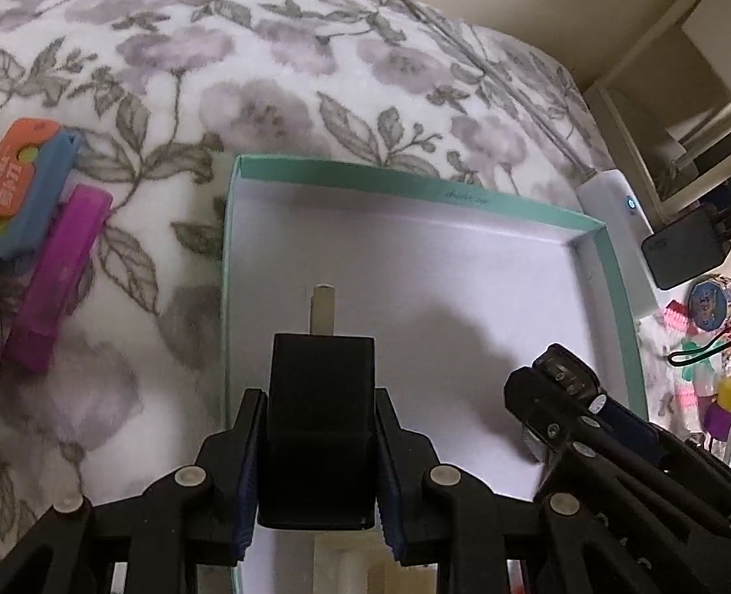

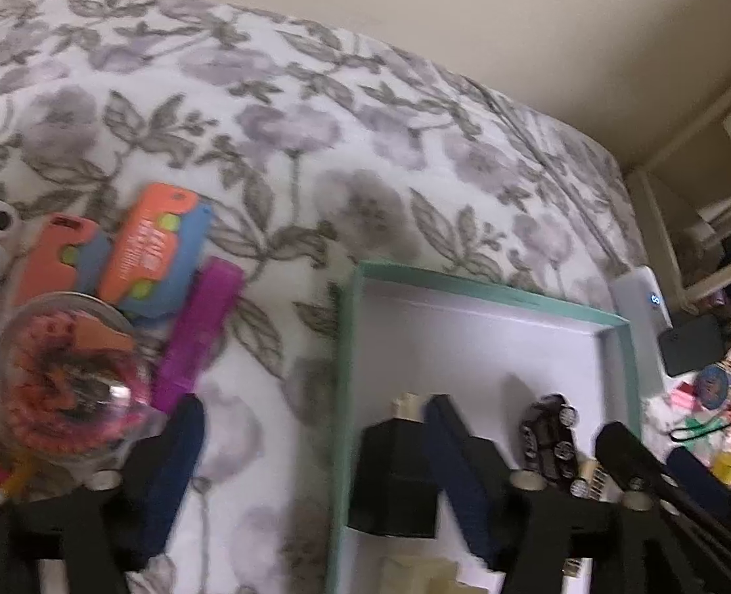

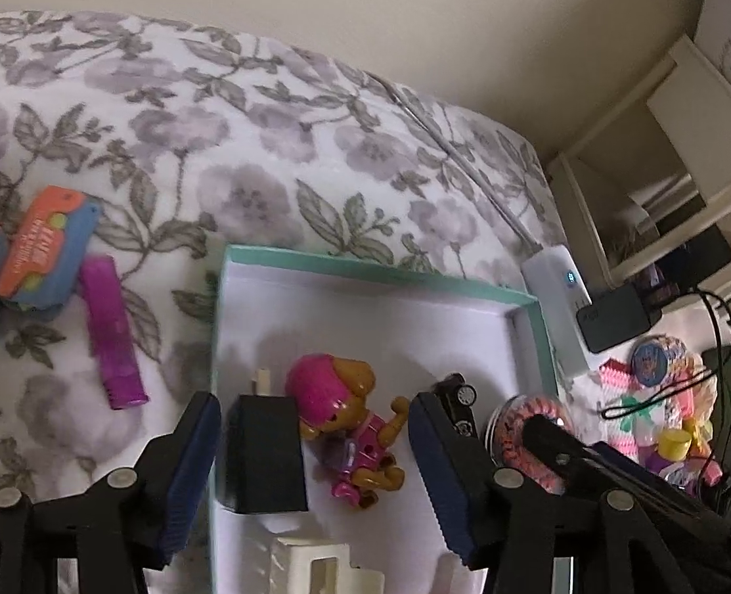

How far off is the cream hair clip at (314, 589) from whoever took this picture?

The cream hair clip at (314, 589) sits about 14.5 centimeters away.

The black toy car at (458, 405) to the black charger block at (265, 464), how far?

Around 11.2 centimeters.

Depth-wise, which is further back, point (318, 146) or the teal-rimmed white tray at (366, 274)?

I think point (318, 146).

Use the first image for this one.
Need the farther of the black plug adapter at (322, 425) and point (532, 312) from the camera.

Looks like point (532, 312).

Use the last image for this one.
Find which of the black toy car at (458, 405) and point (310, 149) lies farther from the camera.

Point (310, 149) sits farther back.

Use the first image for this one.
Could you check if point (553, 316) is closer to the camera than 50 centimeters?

yes

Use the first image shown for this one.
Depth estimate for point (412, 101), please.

That's 24.0 centimeters.

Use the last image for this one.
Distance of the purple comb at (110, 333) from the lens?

Estimated at 16.7 centimeters.

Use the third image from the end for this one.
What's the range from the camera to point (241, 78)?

It's about 19.4 centimeters away.

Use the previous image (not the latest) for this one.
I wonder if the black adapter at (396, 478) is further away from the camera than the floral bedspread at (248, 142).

no

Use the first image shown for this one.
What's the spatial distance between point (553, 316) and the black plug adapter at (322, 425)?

Estimated: 17.7 centimeters.

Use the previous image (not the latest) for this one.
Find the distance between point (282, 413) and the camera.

18.4 centimeters, roughly.

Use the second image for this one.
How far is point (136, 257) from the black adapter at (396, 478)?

roughly 14.9 centimeters

